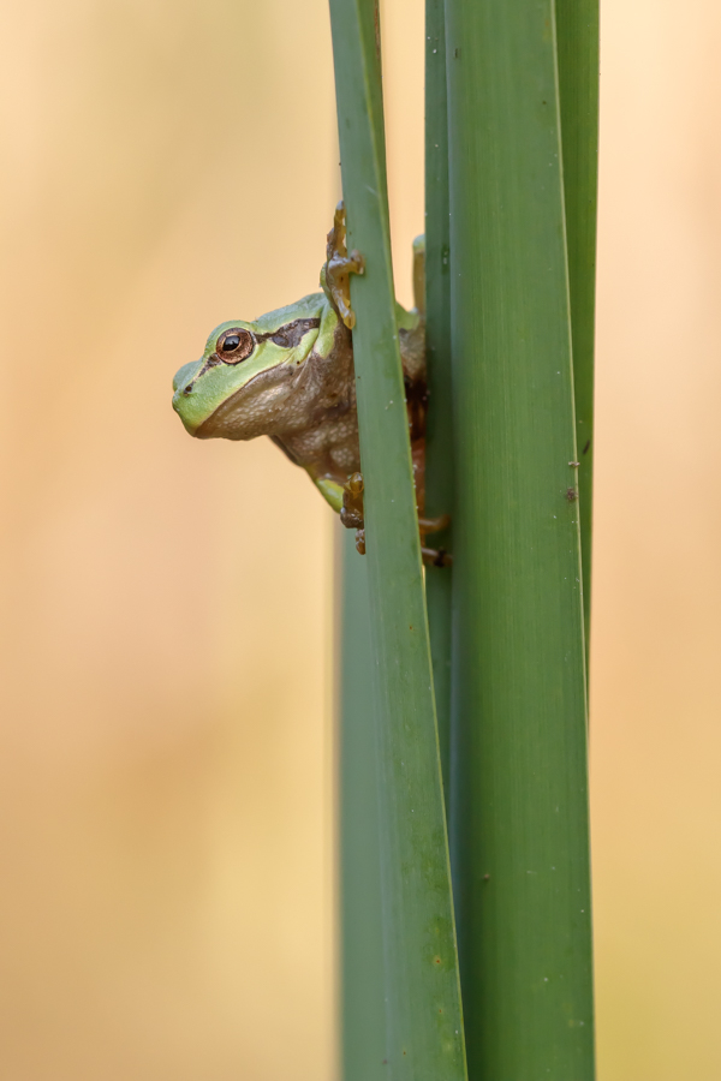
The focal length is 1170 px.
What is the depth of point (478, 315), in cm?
7.5
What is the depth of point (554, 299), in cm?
7.3
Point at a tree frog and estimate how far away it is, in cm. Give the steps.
Position in the image: (307, 383)
Endpoints: (252, 322), (447, 560)
Span in the image = √((447 - 252)² + (560 - 322)²) = 308 px
True span ≈ 3.0 cm
Depth = focal length × true span / span in the image = 1170 × 3.0 / 308 = 11.4 cm
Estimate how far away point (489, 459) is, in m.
0.075
